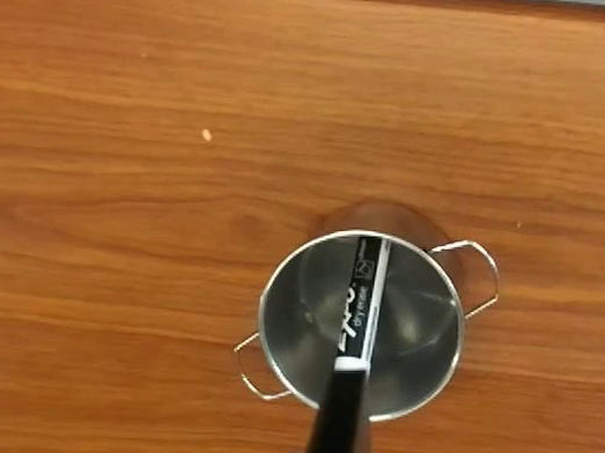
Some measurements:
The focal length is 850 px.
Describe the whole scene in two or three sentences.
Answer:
A shiny metal pot with two wire loop handles sits on a wood-grain surface. An Expo dry erase marker with a black end toward the camera is in or over the pot. A small pale speck lies on the wood to the upper left of the pot.
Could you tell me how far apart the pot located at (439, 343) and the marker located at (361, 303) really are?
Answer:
About 5.0 cm
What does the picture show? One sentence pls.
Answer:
A top-down view of an Expo dry erase marker in or above a small two-handled metal pot on a wooden surface.
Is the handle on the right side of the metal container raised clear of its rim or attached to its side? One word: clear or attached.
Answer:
Attached
